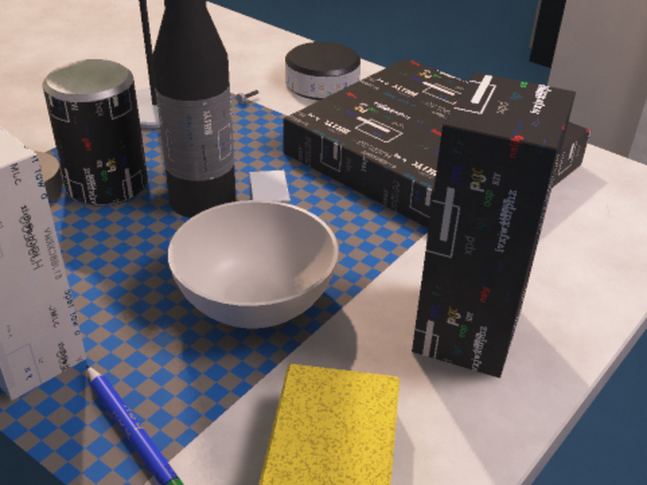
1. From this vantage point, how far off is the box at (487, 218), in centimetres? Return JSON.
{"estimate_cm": 47.1}
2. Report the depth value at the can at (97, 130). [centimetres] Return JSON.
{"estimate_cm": 64.6}
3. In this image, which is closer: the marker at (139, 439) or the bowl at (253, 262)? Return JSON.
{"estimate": "marker"}
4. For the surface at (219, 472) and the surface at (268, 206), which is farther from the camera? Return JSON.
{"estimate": "surface at (268, 206)"}
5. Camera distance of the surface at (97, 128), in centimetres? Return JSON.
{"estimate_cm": 64.5}
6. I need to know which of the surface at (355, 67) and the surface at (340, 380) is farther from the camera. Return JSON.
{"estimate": "surface at (355, 67)"}
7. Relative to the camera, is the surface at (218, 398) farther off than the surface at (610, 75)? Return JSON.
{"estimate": false}
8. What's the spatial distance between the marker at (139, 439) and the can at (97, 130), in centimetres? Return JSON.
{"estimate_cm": 28.0}
